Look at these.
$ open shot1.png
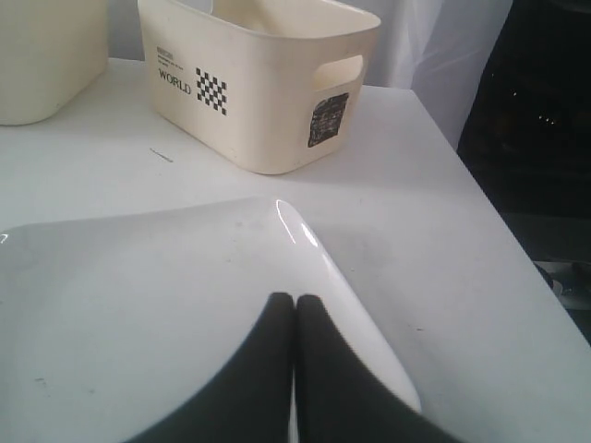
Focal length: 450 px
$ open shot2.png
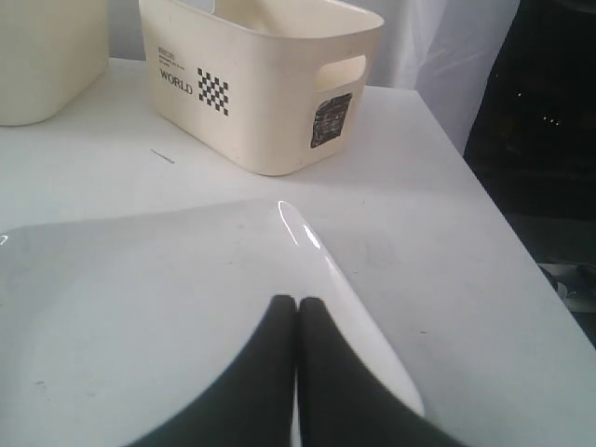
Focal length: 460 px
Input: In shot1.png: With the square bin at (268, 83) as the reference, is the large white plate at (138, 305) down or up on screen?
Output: Down
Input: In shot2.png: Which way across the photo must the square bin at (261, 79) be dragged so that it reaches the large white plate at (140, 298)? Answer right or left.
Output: Left
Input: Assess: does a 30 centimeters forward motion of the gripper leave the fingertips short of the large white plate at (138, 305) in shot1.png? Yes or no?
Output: No
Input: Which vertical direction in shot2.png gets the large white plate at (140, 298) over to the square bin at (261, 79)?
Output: Up
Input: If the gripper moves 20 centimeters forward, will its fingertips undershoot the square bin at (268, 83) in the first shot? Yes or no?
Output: Yes
